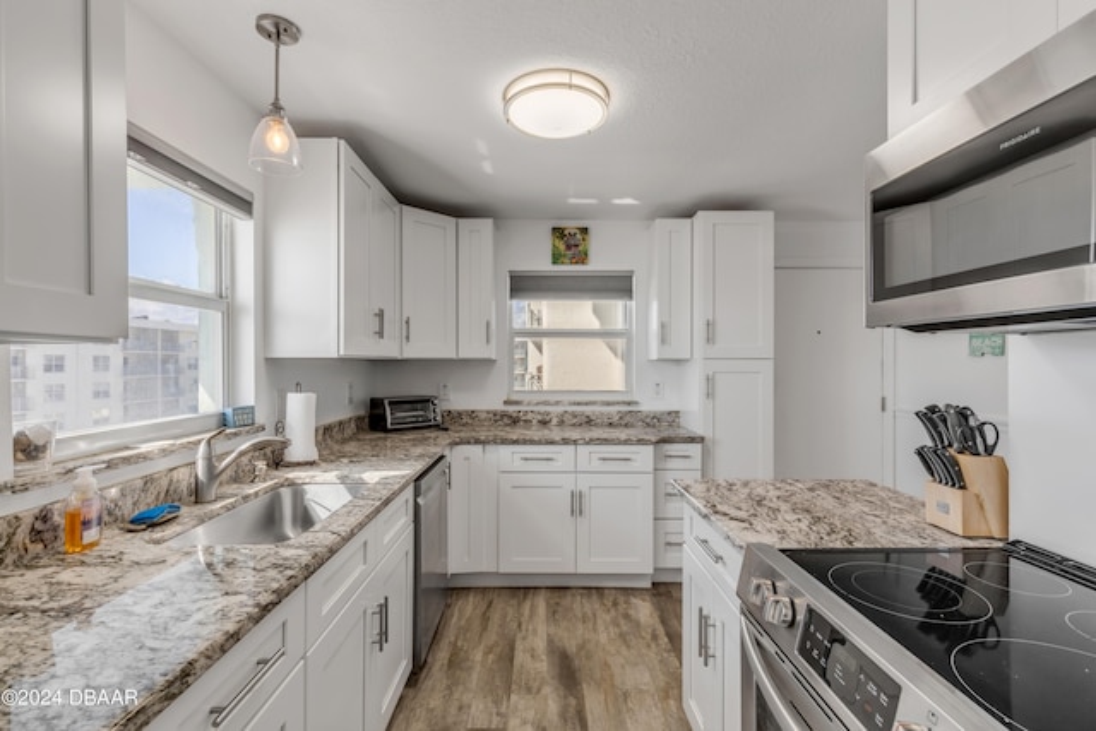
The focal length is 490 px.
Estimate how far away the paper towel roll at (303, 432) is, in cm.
212.1
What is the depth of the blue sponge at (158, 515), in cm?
135.1
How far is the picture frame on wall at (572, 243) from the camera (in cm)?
353.5
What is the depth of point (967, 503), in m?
1.222
